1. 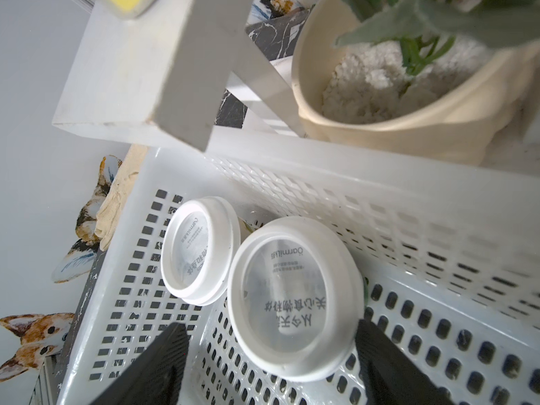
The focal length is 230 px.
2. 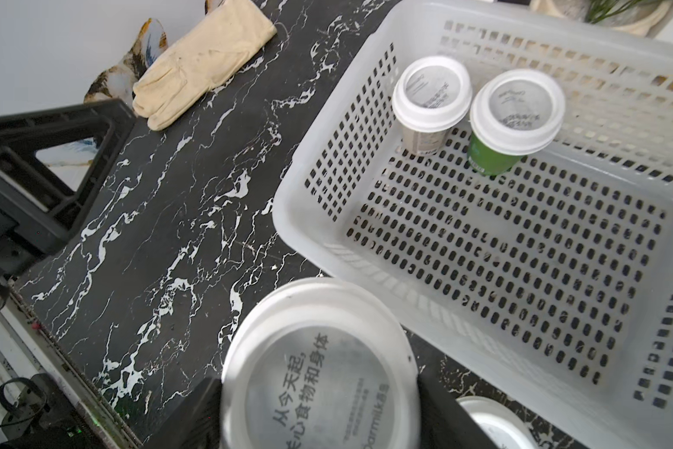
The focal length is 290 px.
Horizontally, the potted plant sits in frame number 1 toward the right.
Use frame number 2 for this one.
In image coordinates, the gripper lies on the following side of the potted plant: left.
